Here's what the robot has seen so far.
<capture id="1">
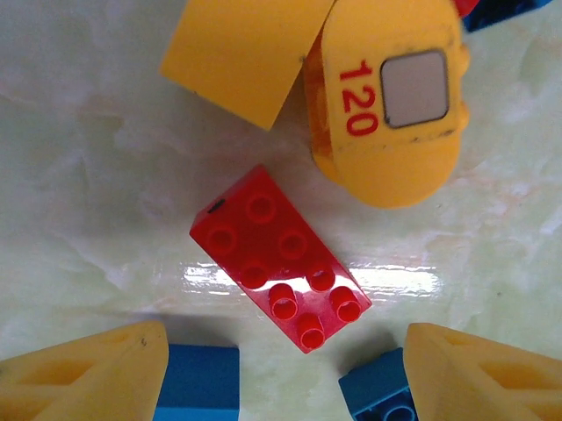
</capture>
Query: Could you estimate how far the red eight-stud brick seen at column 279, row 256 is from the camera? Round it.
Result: 0.12 m
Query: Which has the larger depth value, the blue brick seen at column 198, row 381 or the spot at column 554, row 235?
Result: the spot at column 554, row 235
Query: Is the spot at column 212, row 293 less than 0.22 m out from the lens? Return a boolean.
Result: true
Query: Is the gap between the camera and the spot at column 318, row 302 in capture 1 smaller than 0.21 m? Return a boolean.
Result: true
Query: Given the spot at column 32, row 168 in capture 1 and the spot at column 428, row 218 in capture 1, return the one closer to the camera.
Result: the spot at column 32, row 168 in capture 1
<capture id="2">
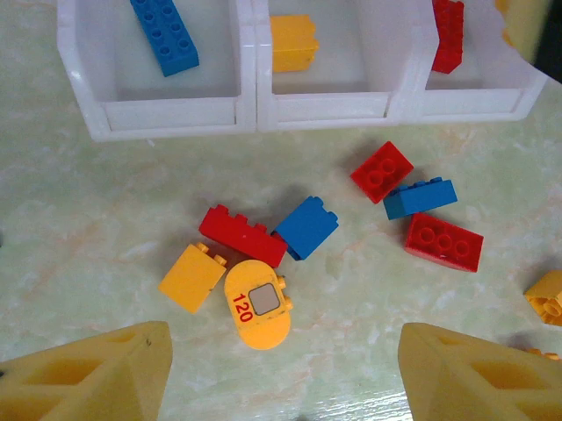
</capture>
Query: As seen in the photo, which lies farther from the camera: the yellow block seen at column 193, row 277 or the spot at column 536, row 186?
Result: the spot at column 536, row 186
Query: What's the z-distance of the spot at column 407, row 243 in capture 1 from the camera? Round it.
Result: 0.14 m
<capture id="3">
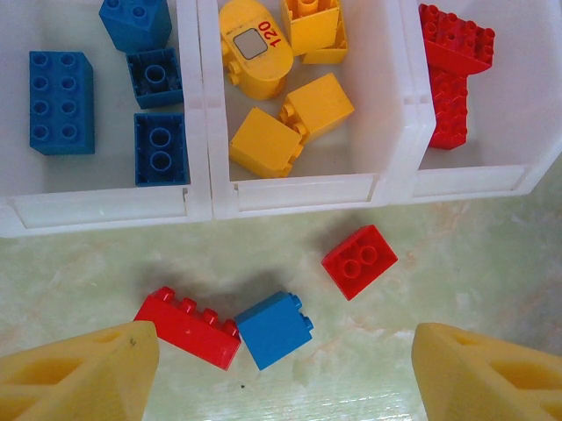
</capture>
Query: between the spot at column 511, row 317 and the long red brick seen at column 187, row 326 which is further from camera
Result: the spot at column 511, row 317
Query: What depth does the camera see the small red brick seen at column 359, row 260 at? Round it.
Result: 0.24 m
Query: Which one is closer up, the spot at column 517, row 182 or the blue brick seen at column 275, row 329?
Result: the blue brick seen at column 275, row 329
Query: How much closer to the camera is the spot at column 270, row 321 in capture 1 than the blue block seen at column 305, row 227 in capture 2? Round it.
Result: 0.11 m
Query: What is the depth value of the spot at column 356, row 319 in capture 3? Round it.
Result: 0.26 m
